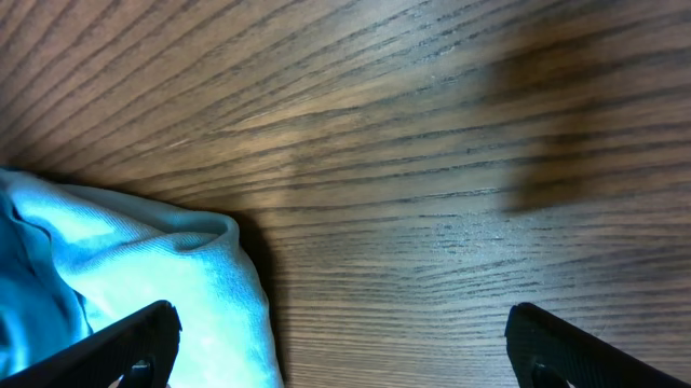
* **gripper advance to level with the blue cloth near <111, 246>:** 0.06 meters
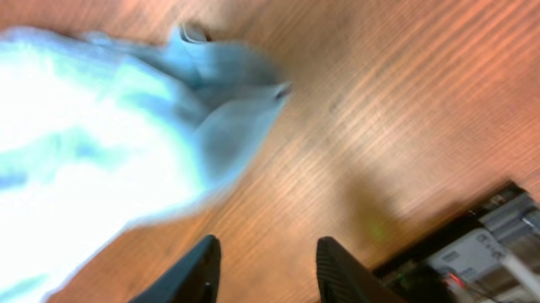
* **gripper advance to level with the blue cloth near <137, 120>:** 0.13 meters
